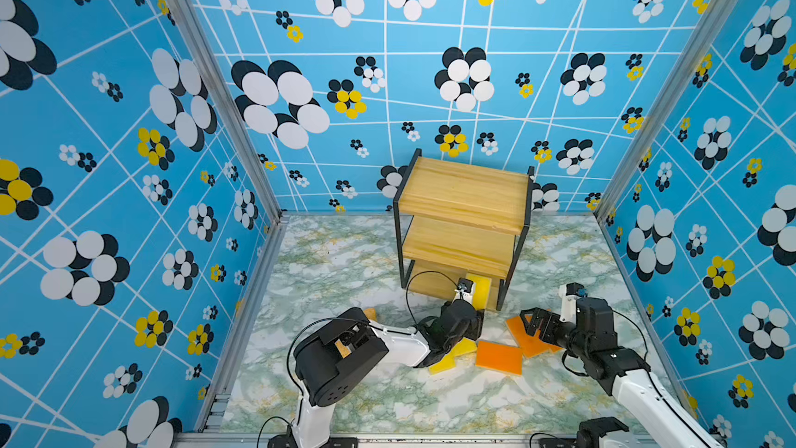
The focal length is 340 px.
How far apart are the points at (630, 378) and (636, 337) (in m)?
0.46
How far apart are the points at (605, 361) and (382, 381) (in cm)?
51.6
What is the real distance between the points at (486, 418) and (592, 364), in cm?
31.8
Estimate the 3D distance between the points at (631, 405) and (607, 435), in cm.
13.7
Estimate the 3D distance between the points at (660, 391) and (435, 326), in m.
0.40
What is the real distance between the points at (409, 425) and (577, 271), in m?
0.68
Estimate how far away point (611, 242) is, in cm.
120.7
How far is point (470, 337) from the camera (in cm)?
83.5
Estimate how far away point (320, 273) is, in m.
1.07
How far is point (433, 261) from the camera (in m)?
0.88
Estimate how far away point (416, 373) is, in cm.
87.3
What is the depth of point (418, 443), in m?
0.79
